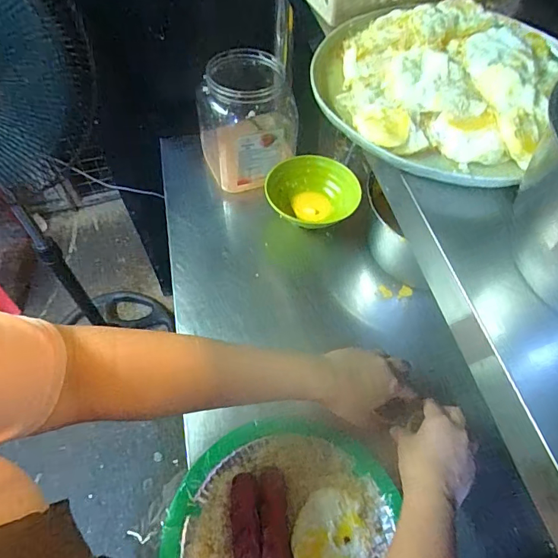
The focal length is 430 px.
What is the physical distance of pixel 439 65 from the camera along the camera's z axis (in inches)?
14.91

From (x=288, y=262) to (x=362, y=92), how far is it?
318 millimetres

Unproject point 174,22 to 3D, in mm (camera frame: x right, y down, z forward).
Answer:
(-183, -447, 747)

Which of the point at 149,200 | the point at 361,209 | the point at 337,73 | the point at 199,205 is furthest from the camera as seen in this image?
the point at 149,200

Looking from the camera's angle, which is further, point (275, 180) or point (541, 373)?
point (275, 180)

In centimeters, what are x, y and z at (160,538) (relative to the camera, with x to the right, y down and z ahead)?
(-12.2, 26.7, 44.0)

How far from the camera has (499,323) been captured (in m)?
0.358

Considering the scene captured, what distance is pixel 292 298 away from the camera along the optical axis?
63.0 cm

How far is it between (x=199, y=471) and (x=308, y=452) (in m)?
0.125

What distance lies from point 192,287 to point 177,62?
1.567 feet

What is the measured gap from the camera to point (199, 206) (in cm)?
73.5

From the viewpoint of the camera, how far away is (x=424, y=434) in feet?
1.399

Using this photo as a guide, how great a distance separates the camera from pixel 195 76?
85.9 cm

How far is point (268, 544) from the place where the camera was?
1.408 ft

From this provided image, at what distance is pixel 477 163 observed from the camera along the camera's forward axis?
34.0 centimetres

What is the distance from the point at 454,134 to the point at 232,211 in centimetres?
43.9

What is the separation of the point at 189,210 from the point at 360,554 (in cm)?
55.1

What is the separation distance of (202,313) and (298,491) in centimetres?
26.1

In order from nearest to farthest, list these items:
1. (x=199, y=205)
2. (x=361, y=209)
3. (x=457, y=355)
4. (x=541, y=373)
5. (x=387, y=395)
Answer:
(x=541, y=373)
(x=387, y=395)
(x=457, y=355)
(x=361, y=209)
(x=199, y=205)

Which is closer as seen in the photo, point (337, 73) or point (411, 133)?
point (411, 133)

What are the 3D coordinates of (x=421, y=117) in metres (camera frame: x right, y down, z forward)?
(0.117, -0.133, 0.353)

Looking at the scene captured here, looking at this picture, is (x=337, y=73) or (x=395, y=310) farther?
(x=395, y=310)

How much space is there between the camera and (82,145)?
0.866 metres
